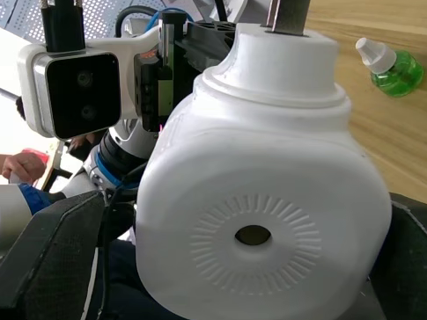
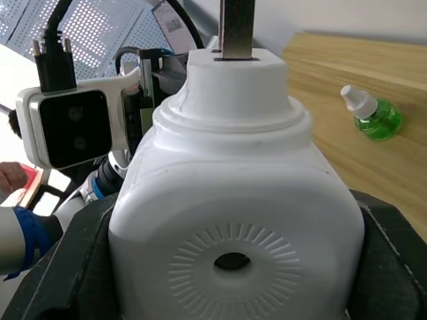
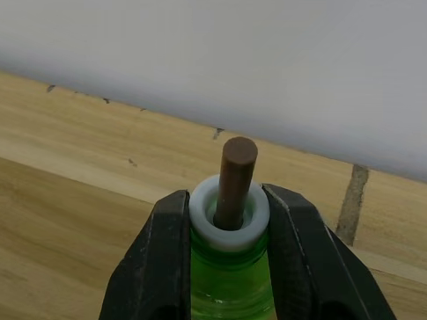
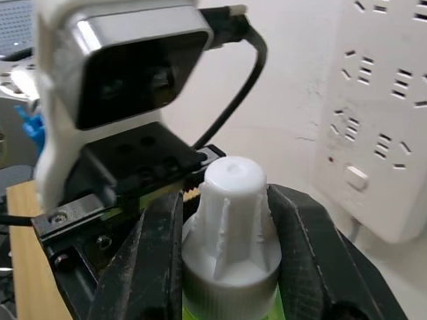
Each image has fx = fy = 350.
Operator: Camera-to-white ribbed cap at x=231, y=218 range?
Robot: 3.1in
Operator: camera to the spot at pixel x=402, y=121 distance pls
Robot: 8.3in
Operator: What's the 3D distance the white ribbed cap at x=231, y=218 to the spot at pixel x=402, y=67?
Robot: 6.8in
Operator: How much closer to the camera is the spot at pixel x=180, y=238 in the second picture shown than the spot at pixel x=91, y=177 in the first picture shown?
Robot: 10.3in
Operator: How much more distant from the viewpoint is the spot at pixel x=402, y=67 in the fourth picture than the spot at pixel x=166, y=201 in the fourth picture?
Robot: 4.3in
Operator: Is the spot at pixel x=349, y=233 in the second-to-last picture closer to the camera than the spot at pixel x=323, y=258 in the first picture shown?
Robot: no
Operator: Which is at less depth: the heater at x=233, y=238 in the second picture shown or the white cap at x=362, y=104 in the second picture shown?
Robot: the heater
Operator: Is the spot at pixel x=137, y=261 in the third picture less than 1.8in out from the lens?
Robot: no
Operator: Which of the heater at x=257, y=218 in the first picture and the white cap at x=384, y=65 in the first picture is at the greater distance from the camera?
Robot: the white cap
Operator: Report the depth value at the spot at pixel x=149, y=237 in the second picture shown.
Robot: 2.8in
